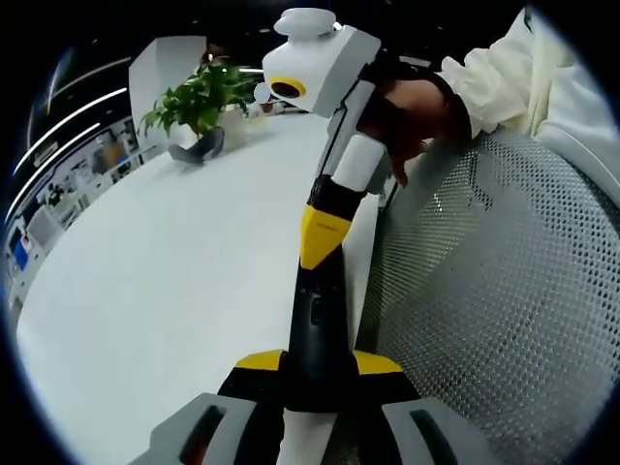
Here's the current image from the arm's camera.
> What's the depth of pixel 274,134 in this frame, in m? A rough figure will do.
0.64 metres.
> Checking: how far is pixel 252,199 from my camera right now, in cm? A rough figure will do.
28 centimetres.
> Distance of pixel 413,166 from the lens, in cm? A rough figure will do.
20 centimetres.
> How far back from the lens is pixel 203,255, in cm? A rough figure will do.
19 centimetres.
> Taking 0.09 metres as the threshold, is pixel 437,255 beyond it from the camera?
Yes.
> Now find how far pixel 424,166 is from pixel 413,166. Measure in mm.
25 millimetres.
